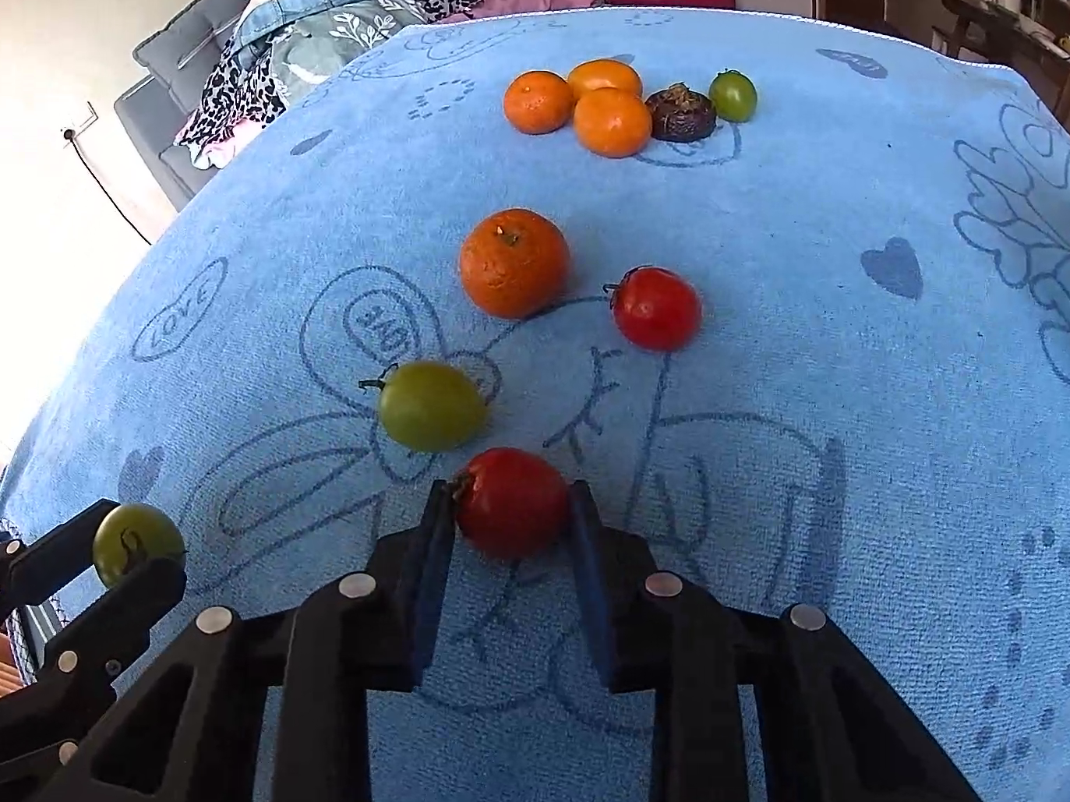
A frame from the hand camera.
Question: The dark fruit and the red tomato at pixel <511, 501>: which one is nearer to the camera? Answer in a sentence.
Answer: Measured from the camera, the closer of the dark fruit and the red tomato at pixel <511, 501> is the red tomato.

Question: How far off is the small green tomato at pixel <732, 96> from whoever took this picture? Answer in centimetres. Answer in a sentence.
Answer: Seen from the camera, the small green tomato at pixel <732, 96> lies at a depth of 20.9cm.

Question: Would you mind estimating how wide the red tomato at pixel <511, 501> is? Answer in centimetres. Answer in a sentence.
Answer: The estimated width of the red tomato at pixel <511, 501> is 2.8cm.

